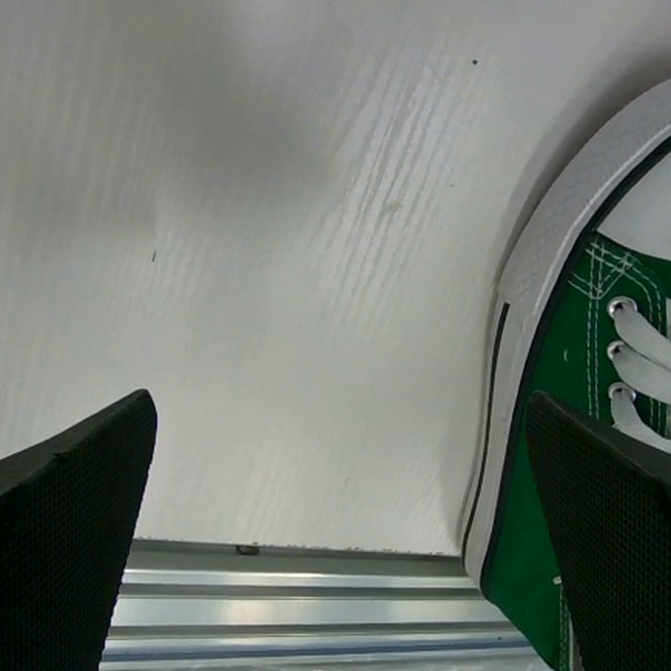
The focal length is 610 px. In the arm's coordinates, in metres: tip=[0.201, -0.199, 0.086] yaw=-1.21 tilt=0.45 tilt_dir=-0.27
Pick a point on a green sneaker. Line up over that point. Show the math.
Green sneaker: pixel (631, 287)
Spot straight below the gripper: (281, 285)
Gap right in the picture: about 0.112 m
Gap up in the picture: about 0.004 m
Picture right, in the arm's axes = (cos(yaw), sin(yaw)) = (cos(-1.21), sin(-1.21)) = (0.353, -0.936)
Picture up, in the arm's axes = (-sin(yaw), cos(yaw)) = (0.936, 0.353)
Move = gap right * picture right + gap up * picture up = 0.112 * (0.353, -0.936) + 0.004 * (0.936, 0.353) = (0.043, -0.103) m
New position = tip + move = (0.201, -0.199) + (0.043, -0.103) = (0.244, -0.302) m
Length of the move = sqrt(0.043^2 + (-0.103)^2) = 0.112 m
Already lined up (within 0.02 m)? 0.112 >= 0.02, so no
